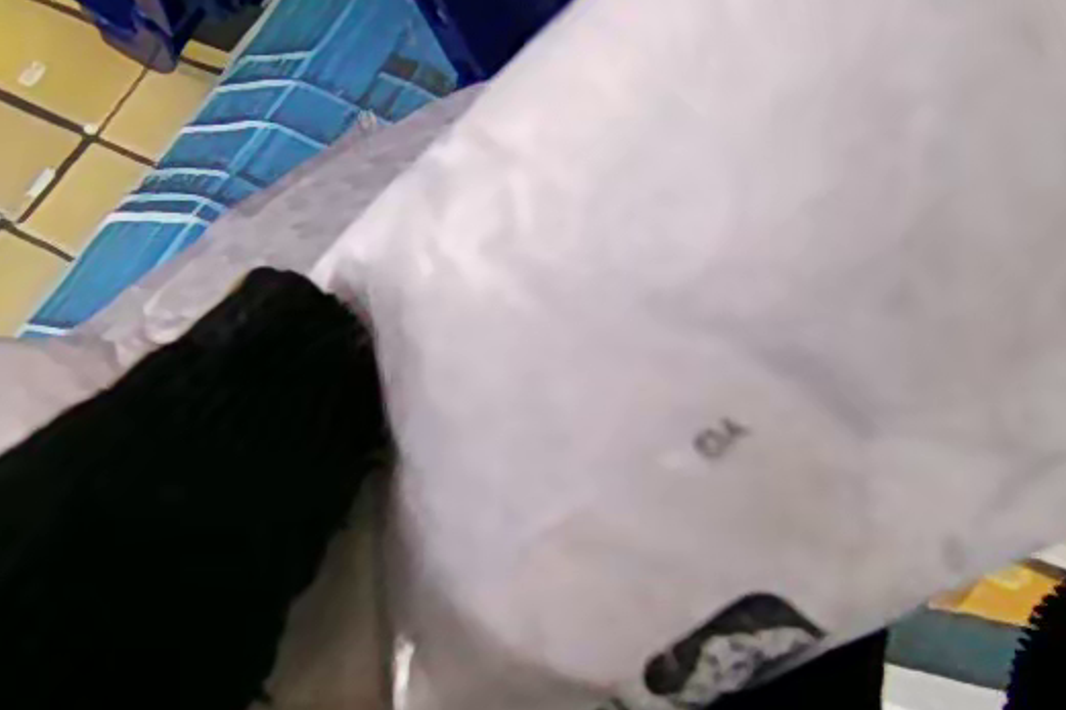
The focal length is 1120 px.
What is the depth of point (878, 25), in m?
0.072
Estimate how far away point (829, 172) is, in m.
0.077
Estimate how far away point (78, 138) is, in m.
0.404
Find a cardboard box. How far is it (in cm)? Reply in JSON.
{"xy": [103, 174], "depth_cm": 39.4}
